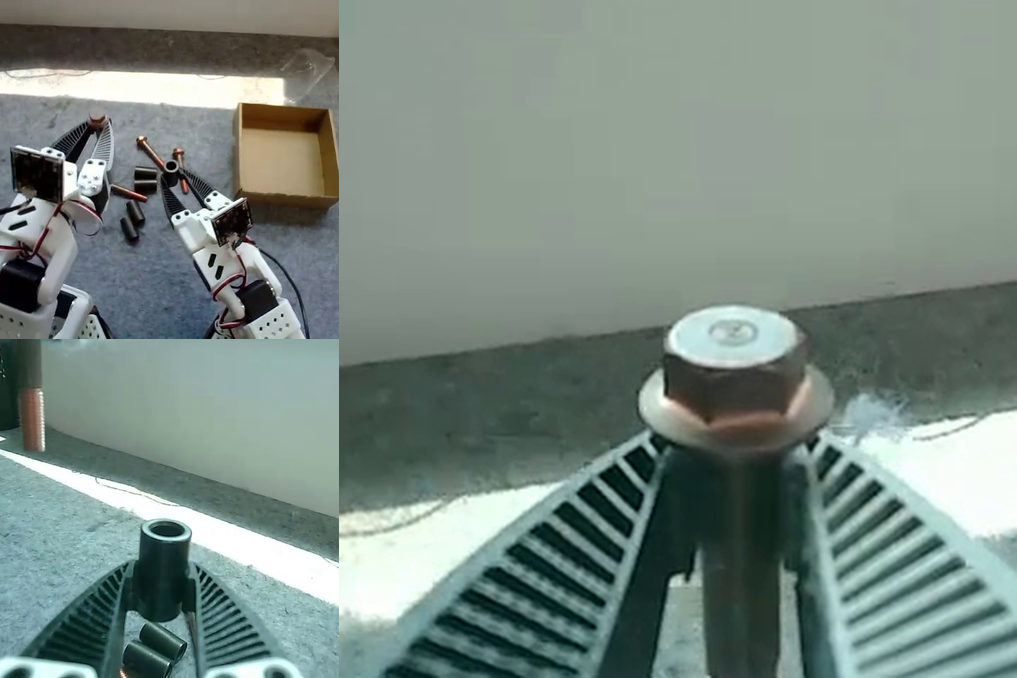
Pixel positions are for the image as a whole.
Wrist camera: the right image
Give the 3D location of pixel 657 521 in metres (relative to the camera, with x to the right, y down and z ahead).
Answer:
(-0.002, 0.020, 0.110)

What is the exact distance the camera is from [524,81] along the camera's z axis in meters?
0.454

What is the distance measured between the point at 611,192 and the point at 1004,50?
0.209 meters

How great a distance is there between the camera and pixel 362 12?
1.401 ft

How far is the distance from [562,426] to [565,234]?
95 mm

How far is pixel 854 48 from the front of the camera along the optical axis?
47.0 centimetres

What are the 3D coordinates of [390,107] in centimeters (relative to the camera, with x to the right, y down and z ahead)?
(-12.7, -10.3, 45.1)

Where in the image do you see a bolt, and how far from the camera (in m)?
[735,396], 0.105 m

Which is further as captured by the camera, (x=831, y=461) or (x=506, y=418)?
(x=506, y=418)

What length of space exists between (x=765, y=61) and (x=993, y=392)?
19.5 cm

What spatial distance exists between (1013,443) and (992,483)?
0.031 m

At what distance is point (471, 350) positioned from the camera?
530 mm

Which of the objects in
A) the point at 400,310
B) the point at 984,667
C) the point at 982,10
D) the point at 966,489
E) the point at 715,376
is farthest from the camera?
the point at 400,310

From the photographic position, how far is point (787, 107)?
1.580 feet

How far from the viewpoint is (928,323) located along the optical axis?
0.535 meters

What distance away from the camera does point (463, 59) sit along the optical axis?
17.49 inches

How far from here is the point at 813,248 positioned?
52.9cm

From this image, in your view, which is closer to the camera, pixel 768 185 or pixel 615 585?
pixel 615 585
